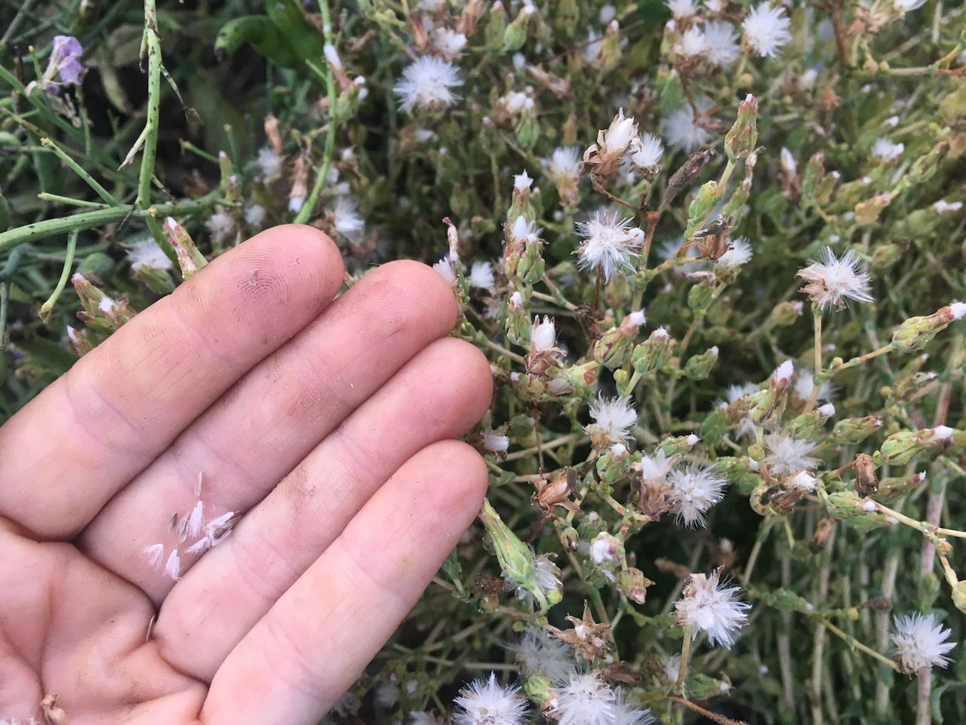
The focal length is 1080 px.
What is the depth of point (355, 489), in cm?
23.3
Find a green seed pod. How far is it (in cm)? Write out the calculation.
Location: (512, 554)
Endpoints: (483, 499), (545, 608)
Span in the image = √((545 − 483)² + (608 − 499)²) = 125 px
True span ≈ 2.4 cm
Depth = focal length × true span / span in the image = 1080 × 2.4 / 125 = 20.7 cm
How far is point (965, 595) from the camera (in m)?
0.20
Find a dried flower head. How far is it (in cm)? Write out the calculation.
Location: (607, 242)
Endpoints: (580, 242), (642, 242)
Span in the image = 642 − 580 = 62 px
True span ≈ 1.3 cm
Depth = focal length × true span / span in the image = 1080 × 1.3 / 62 = 22.6 cm
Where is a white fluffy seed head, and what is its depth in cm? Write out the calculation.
Location: (712, 608)
Endpoints: (687, 585), (737, 631)
Span in the image = √((737 − 687)² + (631 − 585)²) = 68 px
True span ≈ 1.4 cm
Depth = focal length × true span / span in the image = 1080 × 1.4 / 68 = 22.2 cm
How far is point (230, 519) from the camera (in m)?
0.24
